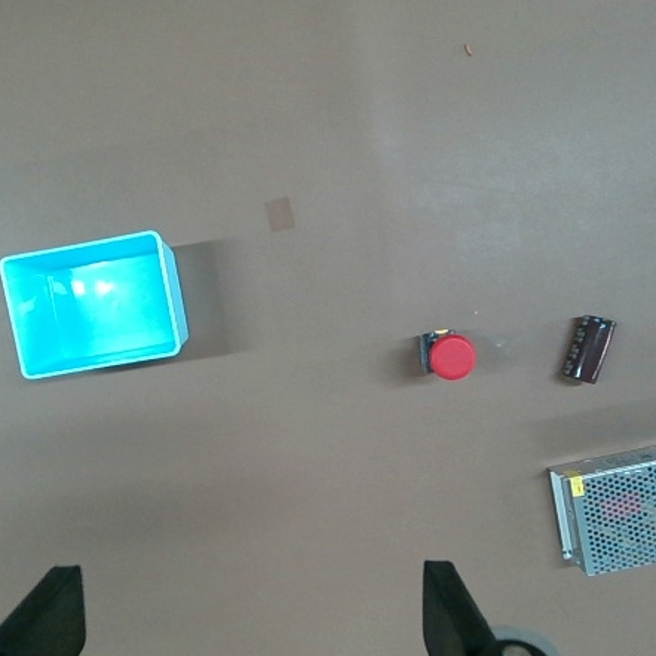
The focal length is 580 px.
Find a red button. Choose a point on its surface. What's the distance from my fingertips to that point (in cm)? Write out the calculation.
Where the fingertips would meet: at (256, 577), depth ≈ 16.4 cm
Red button: at (451, 352), depth ≈ 48.5 cm
Ahead = object depth - fingertip depth = 48.5 - 16.4 = 32.1 cm
Right of the fingertips ≈ 14.5 cm
Down from the fingertips ≈ -6.8 cm
Total distance = sqrt(ahead^2 + right^2 + down^2) = sqrt(32.1^2 + 14.5^2 + (-6.8)^2) = 35.9 cm
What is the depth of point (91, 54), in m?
0.543
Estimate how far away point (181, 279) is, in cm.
56.2
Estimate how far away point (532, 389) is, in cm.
56.2
